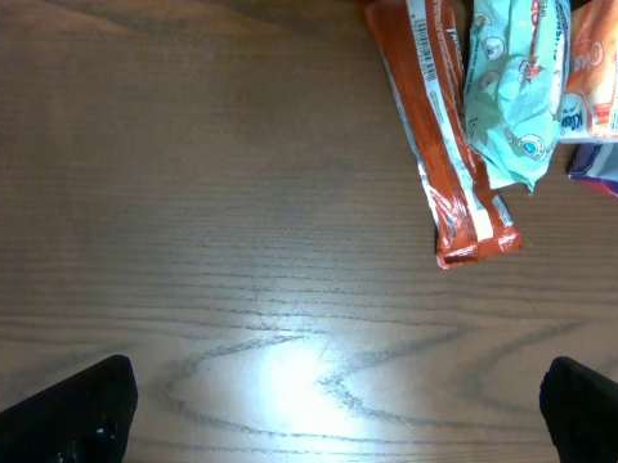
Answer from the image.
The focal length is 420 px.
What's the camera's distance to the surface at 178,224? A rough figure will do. 25 centimeters.
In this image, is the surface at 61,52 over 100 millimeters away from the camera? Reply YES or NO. YES.
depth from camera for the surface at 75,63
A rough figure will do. 23 centimeters.
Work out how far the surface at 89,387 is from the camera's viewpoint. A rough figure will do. 8 centimeters.
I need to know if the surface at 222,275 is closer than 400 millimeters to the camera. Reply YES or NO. YES.
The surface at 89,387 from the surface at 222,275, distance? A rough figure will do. 18 centimeters.
